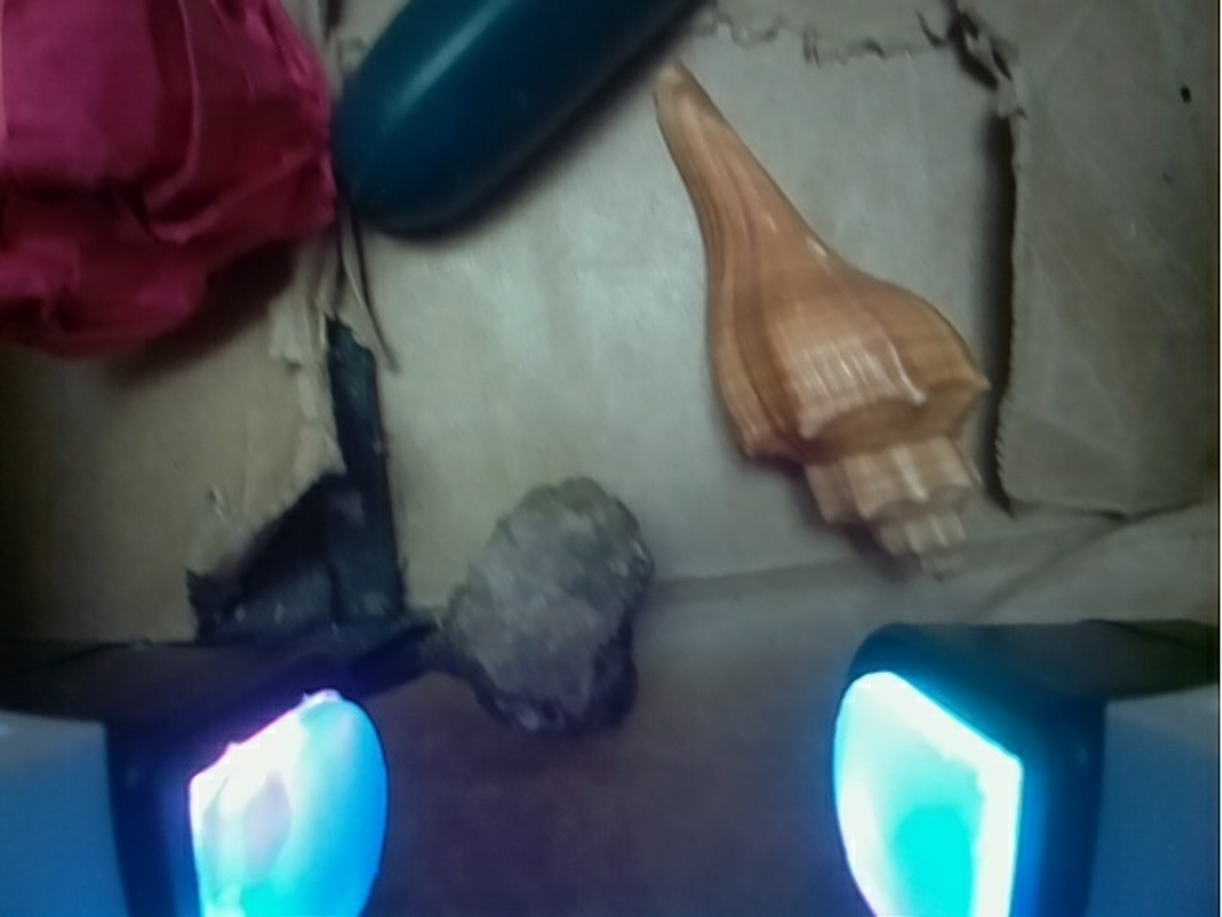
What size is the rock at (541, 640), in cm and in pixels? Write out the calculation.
Actual span ≈ 3.4 cm
Endpoints: (528, 730), (564, 484)
Span in the image = √((564 - 528)² + (730 - 484)²) = 249 px
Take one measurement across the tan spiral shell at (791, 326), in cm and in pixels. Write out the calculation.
Actual span ≈ 2.6 cm
Endpoints: (721, 399), (851, 264)
Span in the image = √((851 - 721)² + (399 - 264)²) = 187 px
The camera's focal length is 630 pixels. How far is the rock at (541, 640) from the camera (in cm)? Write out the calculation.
Depth = focal length × actual span / span in the image = 630 × 3.4 / 249 = 8.6 cm
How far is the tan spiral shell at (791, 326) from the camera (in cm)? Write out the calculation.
Depth = focal length × actual span / span in the image = 630 × 2.6 / 187 = 8.8 cm
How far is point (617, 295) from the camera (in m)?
0.104
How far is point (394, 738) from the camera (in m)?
0.104
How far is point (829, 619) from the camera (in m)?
0.108
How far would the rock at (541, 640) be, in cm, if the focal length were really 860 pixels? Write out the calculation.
Depth = focal length × actual span / span in the image = 860 × 3.4 / 249 = 11.7 cm
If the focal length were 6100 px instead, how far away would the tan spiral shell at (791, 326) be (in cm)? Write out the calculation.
Depth = focal length × actual span / span in the image = 6100 × 2.6 / 187 = 84.8 cm
